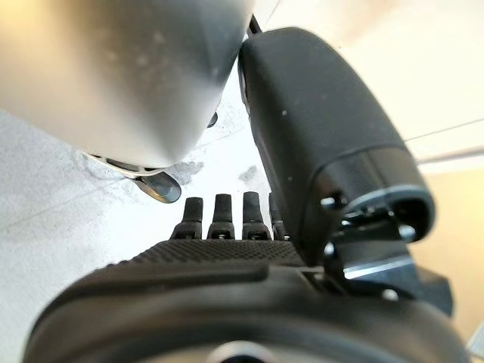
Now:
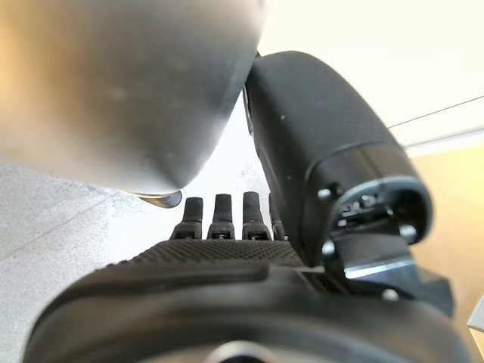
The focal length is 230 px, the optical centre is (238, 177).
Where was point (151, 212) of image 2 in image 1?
[150, 204]
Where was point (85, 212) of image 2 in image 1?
[84, 195]
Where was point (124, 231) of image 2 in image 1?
[119, 220]
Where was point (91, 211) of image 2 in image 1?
[89, 195]
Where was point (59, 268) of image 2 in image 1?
[50, 249]
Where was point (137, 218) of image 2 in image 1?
[134, 208]
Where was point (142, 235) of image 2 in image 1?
[137, 226]
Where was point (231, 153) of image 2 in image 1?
[236, 154]
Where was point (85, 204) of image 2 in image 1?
[84, 188]
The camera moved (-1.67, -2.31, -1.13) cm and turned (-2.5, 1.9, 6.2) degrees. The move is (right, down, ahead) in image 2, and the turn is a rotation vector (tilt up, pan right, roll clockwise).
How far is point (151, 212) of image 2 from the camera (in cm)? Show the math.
Match in image 1: (150, 204)
Lens distortion: small
With the camera's turn undone = (150, 204) rotated by (2.5, -1.9, -6.2) degrees = (145, 204)
Shift in y = 204 - 212 = -8 px, too small to triangulate
Depth ~ 60.8 cm
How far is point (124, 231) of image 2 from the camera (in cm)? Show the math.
Match in image 1: (119, 220)
Lens distortion: small
With the camera's turn undone = (119, 220) rotated by (2.5, -1.9, -6.2) degrees = (115, 223)
Shift in x = 115 - 124 = -9 px, too small to triangulate
Depth ~ 58.6 cm
